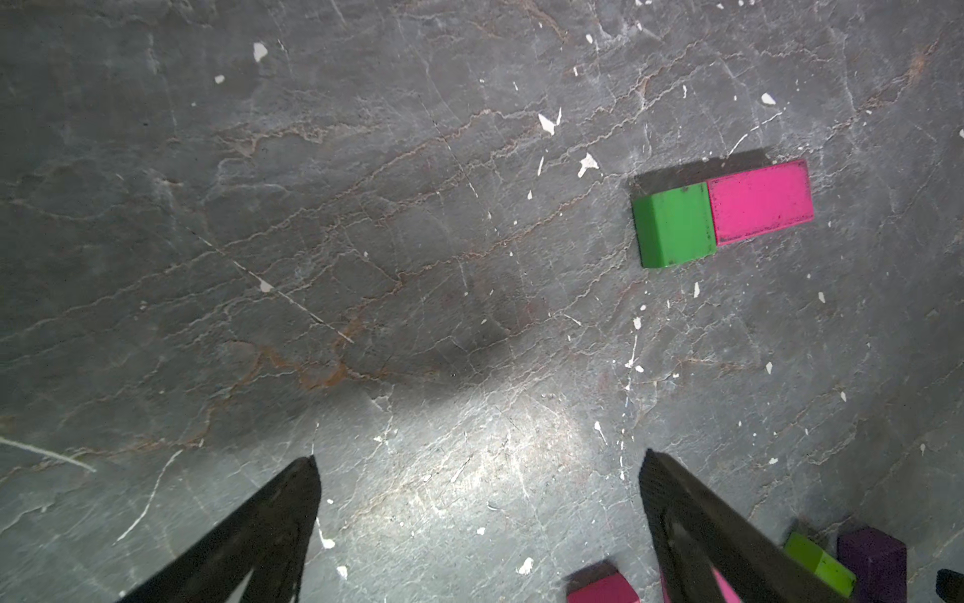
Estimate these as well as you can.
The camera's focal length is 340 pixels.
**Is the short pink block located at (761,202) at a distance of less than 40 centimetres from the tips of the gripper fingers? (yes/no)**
yes

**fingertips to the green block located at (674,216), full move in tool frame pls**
right 8.3 centimetres, then up 4.8 centimetres, then forward 8.0 centimetres

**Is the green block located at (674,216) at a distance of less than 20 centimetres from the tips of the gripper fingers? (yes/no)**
yes

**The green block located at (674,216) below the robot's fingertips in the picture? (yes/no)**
no

